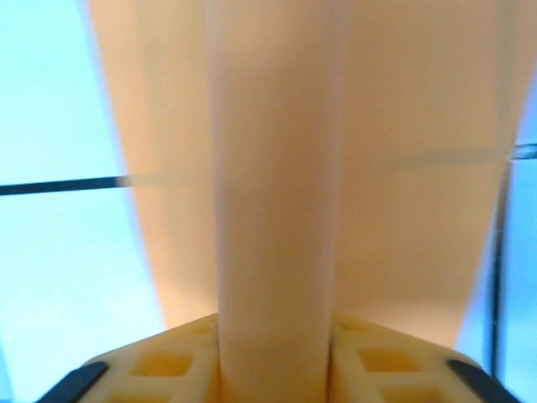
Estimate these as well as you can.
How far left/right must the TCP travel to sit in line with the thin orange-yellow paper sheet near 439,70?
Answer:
right: 5 centimetres
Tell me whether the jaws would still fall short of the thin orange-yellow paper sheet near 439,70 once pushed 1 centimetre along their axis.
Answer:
yep
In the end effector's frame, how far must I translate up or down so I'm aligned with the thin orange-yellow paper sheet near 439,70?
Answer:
up: 6 centimetres
